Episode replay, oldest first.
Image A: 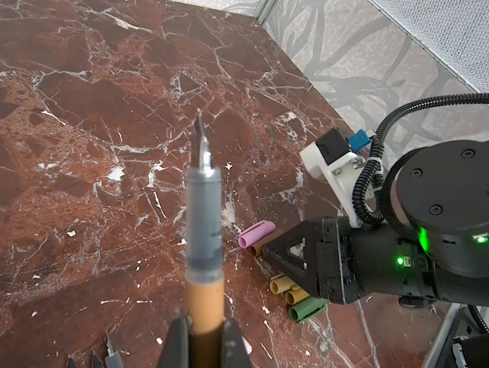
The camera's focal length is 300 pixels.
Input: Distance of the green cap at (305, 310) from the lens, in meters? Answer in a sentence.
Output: Looking through the camera, the green cap at (305, 310) is about 0.337 m away.
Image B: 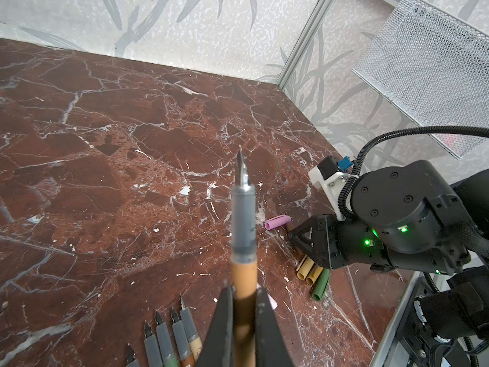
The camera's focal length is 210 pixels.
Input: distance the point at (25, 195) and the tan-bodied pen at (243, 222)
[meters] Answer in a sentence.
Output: The segment joining the point at (25, 195) and the tan-bodied pen at (243, 222) has a length of 0.291 m.
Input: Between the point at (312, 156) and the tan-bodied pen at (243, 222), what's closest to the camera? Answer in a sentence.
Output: Of the point at (312, 156) and the tan-bodied pen at (243, 222), the one in front from the camera's view is the tan-bodied pen at (243, 222).
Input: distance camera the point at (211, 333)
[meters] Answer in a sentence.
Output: The depth of the point at (211, 333) is 0.068 m.
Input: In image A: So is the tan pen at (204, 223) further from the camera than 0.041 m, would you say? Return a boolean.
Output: True
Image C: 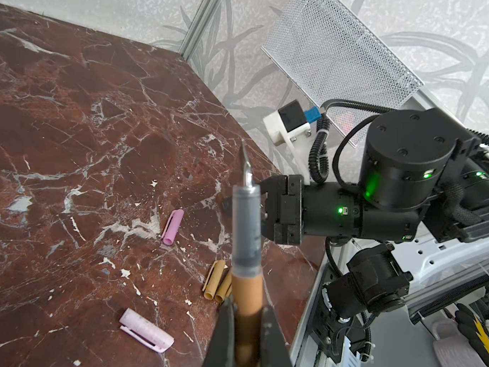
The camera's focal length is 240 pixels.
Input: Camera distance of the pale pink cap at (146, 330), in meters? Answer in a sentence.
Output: In camera coordinates, the pale pink cap at (146, 330) has a depth of 0.245 m.
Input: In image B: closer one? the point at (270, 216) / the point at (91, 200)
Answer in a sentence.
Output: Between the point at (270, 216) and the point at (91, 200), the one that comes first in depth is the point at (91, 200).
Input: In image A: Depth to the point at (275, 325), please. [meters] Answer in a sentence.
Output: In camera coordinates, the point at (275, 325) has a depth of 0.322 m.
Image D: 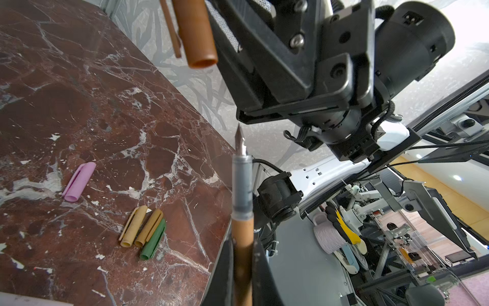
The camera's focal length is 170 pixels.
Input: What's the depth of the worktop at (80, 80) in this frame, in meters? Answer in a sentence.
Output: The worktop at (80, 80) lies at roughly 0.340 m from the camera.
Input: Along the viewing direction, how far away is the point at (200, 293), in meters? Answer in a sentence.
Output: The point at (200, 293) is at a depth of 0.265 m.
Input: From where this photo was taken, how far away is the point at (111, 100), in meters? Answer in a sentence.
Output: The point at (111, 100) appears at a camera distance of 0.366 m.
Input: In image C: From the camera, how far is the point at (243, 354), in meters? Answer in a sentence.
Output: The point at (243, 354) has a depth from the camera of 0.082 m.
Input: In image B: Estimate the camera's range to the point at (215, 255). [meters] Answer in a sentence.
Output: The range from the camera to the point at (215, 255) is 0.292 m.
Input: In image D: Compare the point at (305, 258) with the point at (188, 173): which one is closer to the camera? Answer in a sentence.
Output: In the comparison between the point at (305, 258) and the point at (188, 173), the closer to the camera is the point at (188, 173).
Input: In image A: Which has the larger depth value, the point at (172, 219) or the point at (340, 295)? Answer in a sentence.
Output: Between the point at (172, 219) and the point at (340, 295), the one lying at greater depth is the point at (172, 219).
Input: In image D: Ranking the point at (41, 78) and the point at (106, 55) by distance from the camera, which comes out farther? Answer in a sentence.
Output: Of the pair the point at (41, 78) and the point at (106, 55), the one farther out is the point at (106, 55).
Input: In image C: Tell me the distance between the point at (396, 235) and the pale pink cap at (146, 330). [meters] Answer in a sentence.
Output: The point at (396, 235) and the pale pink cap at (146, 330) are 0.262 m apart.
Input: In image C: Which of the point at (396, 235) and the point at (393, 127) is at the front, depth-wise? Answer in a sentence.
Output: Measured from the camera, the closer of the point at (396, 235) and the point at (393, 127) is the point at (393, 127).
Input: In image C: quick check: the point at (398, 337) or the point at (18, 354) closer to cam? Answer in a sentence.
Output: Checking the point at (398, 337) against the point at (18, 354), the one with less depth is the point at (18, 354).
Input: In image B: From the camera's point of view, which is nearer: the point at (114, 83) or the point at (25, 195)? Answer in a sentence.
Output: Between the point at (25, 195) and the point at (114, 83), the nearer to the camera turns out to be the point at (25, 195).
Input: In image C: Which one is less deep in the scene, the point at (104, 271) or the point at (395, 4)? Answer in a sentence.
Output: Between the point at (395, 4) and the point at (104, 271), the nearer to the camera turns out to be the point at (104, 271).
